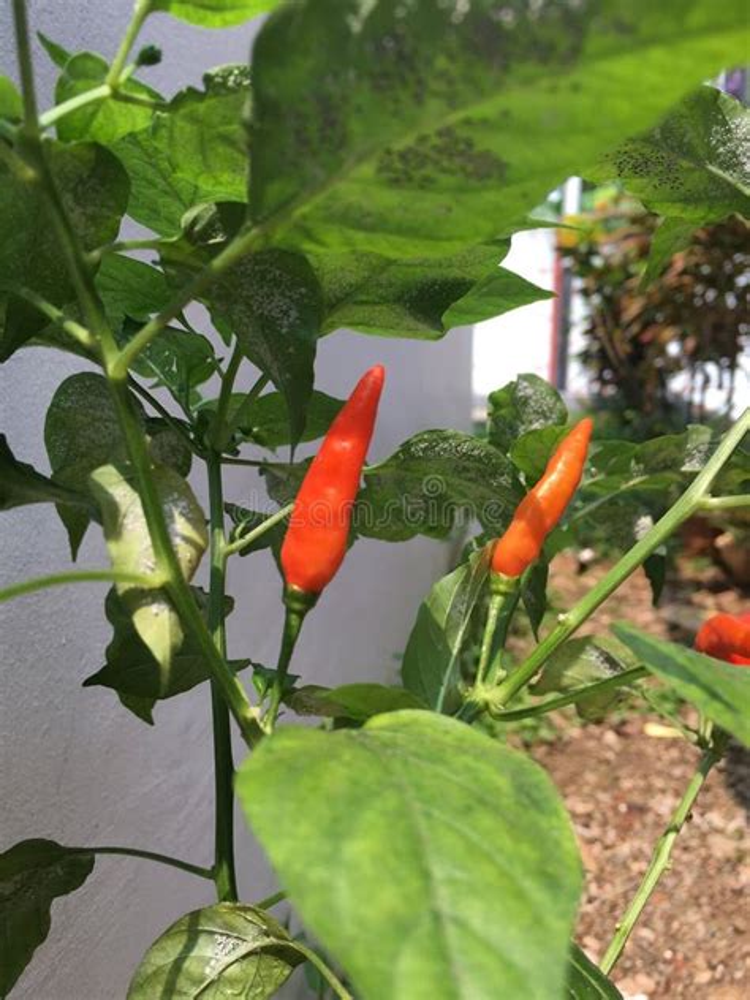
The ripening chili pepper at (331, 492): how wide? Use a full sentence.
The width across the ripening chili pepper at (331, 492) works out to 0.4 inches.
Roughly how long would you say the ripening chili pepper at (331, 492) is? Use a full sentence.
The overall length of the ripening chili pepper at (331, 492) works out to 1.7 inches.
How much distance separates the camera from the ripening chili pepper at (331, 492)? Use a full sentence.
The depth of the ripening chili pepper at (331, 492) is 11.6 inches.
